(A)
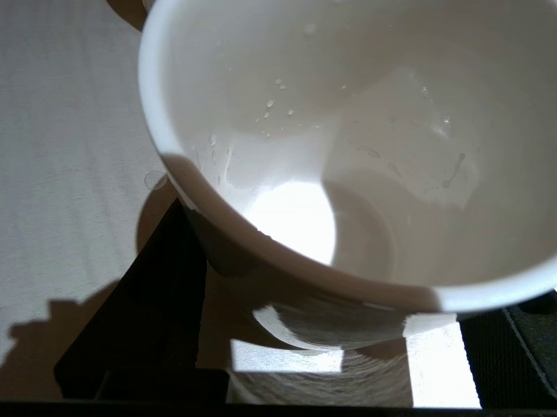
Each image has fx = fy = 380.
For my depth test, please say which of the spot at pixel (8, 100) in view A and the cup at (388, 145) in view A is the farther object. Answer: The more distant is the spot at pixel (8, 100) in view A.
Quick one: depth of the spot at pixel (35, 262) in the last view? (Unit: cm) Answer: It's roughly 14.4 cm from the lens.
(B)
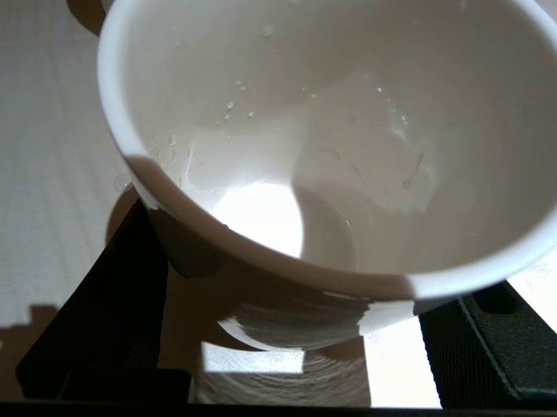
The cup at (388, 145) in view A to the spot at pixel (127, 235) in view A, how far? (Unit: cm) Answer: Looks like 10.6 cm.
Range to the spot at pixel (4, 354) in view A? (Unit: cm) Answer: The spot at pixel (4, 354) in view A sits about 13.0 cm away.
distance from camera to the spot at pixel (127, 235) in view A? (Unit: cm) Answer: 15.3 cm from the camera.
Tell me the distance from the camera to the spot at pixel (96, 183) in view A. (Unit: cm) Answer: It's about 16.1 cm away.
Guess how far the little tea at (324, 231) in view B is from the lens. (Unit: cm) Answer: It's about 16.4 cm away.
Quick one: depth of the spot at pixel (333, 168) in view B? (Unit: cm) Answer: Depth: 15.2 cm.
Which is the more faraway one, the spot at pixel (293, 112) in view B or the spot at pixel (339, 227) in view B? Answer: The spot at pixel (339, 227) in view B, by depth.
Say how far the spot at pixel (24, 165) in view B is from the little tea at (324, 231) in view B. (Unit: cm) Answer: Estimated: 13.7 cm.
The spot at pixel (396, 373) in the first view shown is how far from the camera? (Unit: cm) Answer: The camera is 14.3 cm from the spot at pixel (396, 373) in the first view shown.
